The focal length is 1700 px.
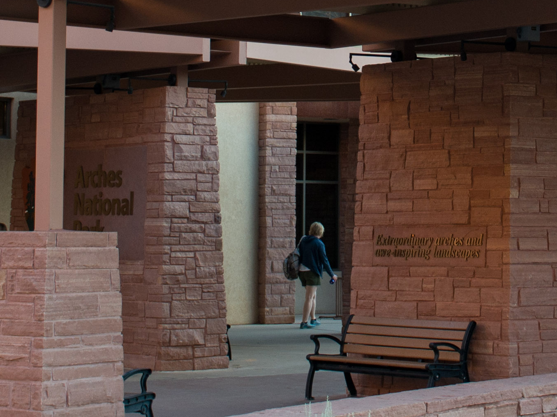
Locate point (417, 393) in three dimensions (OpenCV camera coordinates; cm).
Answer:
(71, 93, 861)

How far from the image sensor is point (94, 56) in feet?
45.8

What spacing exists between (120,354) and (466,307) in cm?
319

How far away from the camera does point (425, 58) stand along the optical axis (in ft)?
36.9

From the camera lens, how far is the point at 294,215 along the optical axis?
75.1ft

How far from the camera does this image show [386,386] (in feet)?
37.4

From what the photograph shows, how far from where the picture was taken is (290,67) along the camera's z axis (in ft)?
49.5

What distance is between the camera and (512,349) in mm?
10711

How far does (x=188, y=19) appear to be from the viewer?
32.9 ft

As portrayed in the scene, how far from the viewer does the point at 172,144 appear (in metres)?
14.6

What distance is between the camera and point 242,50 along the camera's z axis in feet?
46.8

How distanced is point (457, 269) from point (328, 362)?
3.35 feet

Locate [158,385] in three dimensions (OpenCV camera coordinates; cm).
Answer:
(-92, 138, 1356)

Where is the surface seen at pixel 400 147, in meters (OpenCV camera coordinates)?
(0.82, -0.41, 11.29)
